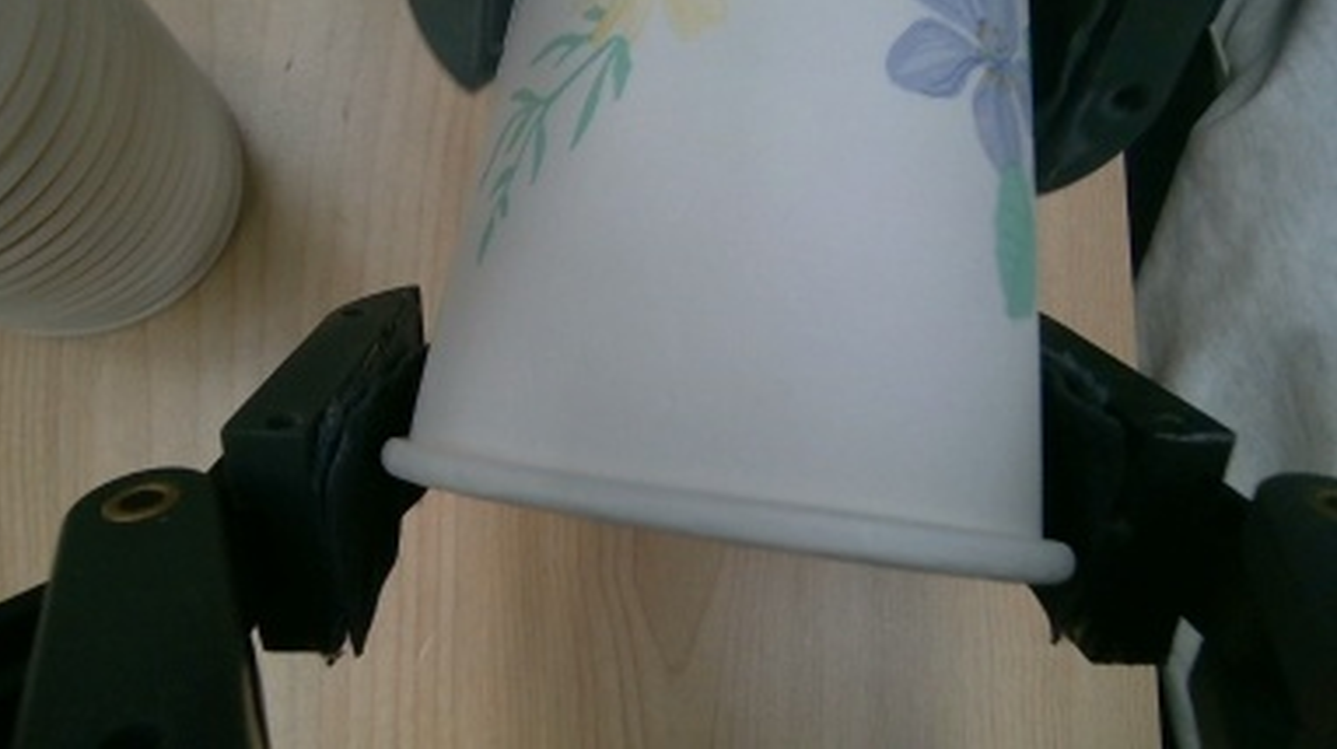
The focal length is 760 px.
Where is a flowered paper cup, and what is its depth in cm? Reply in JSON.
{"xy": [750, 260], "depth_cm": 5.4}
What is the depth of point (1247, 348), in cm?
20.1
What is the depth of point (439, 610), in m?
0.170
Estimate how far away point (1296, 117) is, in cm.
19.8
